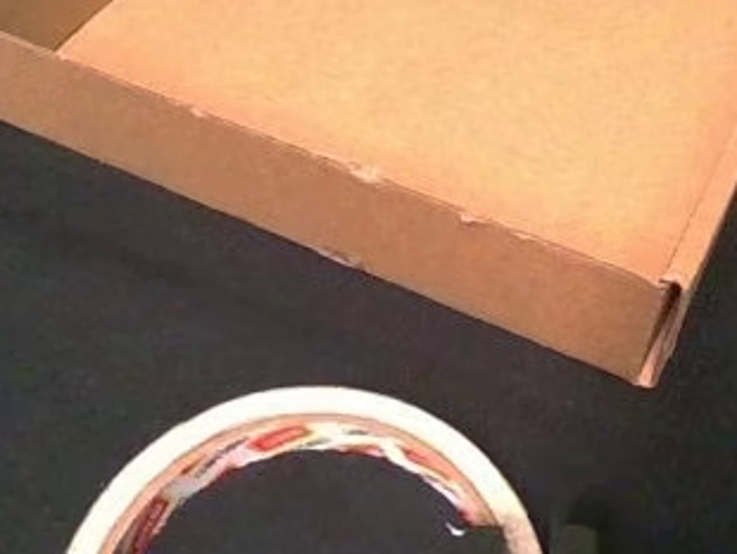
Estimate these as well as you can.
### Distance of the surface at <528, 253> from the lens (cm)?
19.0 cm

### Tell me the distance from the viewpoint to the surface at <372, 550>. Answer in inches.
7.5 in

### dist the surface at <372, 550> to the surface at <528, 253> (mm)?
68 mm

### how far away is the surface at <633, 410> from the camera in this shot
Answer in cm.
20.2 cm

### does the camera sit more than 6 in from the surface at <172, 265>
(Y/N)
Y

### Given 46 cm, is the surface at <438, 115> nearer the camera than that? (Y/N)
Y

